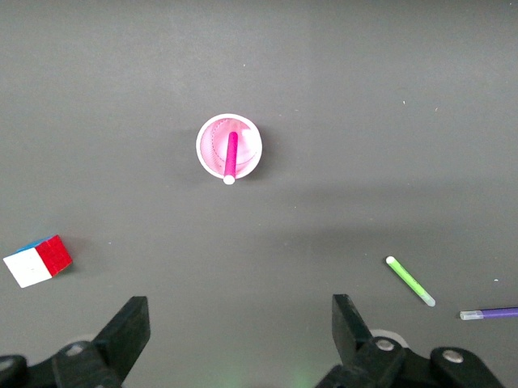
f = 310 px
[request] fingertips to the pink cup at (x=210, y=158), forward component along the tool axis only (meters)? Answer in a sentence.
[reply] Only counting the approach direction, the pink cup at (x=210, y=158) is forward of the fingertip plane by 0.326 m.
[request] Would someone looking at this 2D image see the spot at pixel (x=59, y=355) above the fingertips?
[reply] No.
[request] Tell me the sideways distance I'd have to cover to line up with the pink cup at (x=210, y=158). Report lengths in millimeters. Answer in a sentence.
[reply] To line the gripper up with the pink cup at (x=210, y=158), it needs to move 68 mm left.
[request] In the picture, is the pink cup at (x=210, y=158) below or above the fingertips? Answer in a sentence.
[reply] In the picture, the pink cup at (x=210, y=158) is above the fingertips.
